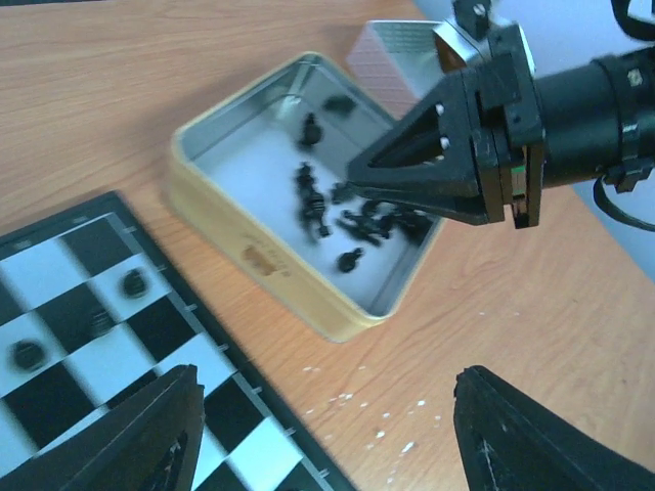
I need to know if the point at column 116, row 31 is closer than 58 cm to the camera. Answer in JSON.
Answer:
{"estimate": true}
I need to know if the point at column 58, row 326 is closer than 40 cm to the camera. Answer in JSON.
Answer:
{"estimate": true}
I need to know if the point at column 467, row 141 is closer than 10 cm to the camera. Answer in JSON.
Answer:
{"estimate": false}
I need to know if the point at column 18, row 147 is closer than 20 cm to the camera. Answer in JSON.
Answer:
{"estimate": false}
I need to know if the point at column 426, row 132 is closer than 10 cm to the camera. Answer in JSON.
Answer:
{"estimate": false}
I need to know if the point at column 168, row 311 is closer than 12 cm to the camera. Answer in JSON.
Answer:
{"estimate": false}
